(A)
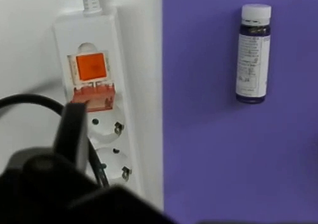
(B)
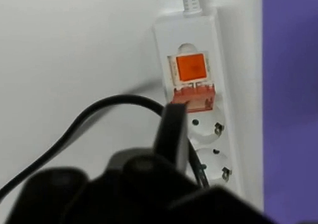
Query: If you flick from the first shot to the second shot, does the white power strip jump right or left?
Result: Right.
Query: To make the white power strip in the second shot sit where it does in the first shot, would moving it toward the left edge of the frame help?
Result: Yes.
